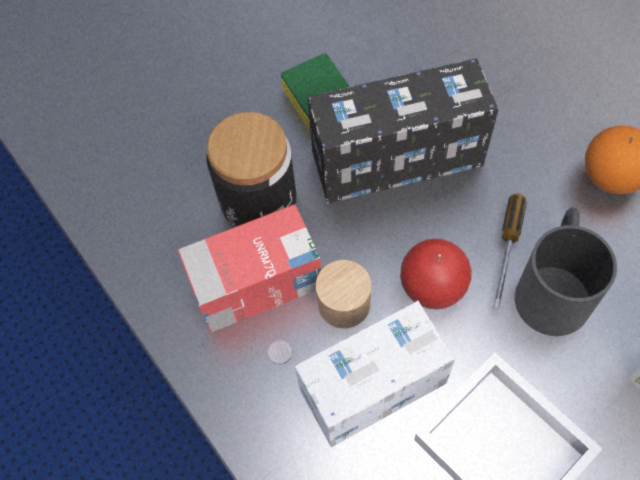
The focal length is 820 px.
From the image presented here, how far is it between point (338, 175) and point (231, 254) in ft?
0.455

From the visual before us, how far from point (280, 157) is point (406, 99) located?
0.447 feet

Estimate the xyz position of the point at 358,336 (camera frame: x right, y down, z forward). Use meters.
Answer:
(0.034, 0.084, 0.717)

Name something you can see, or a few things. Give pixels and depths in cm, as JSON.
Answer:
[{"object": "tray", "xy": [504, 431], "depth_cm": 74.8}, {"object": "mug", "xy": [567, 273], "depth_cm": 81.3}]

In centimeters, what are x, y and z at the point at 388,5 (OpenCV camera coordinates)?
(8.2, -27.9, 97.9)

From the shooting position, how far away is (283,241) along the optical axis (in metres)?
0.764

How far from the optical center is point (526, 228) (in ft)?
2.759

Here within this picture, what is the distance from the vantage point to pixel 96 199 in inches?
34.48

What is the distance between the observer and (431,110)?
78.3 cm

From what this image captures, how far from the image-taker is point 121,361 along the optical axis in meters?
1.578

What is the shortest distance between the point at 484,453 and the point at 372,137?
1.006 feet

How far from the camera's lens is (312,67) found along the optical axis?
906mm

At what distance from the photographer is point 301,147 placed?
89.5 cm

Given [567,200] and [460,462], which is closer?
[460,462]

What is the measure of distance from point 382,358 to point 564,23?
0.491 meters

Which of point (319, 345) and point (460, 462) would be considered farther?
point (319, 345)

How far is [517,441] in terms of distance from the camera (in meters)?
0.743

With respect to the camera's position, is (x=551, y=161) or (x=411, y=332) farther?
(x=551, y=161)
